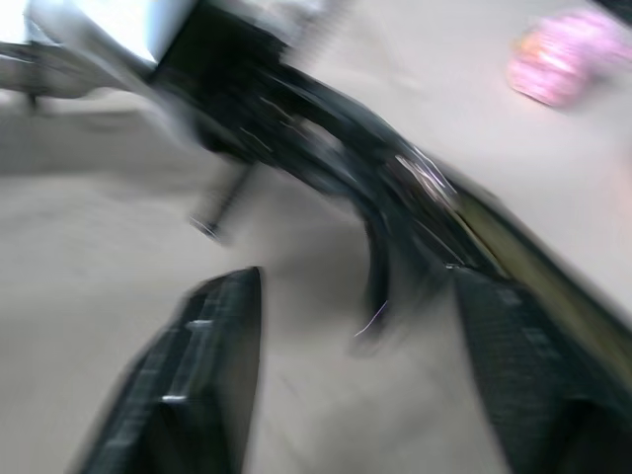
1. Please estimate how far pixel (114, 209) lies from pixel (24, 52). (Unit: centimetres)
9.2
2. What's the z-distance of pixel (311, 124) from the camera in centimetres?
13.7
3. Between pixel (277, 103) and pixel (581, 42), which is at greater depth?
pixel (581, 42)
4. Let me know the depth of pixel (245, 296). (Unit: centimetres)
8.1
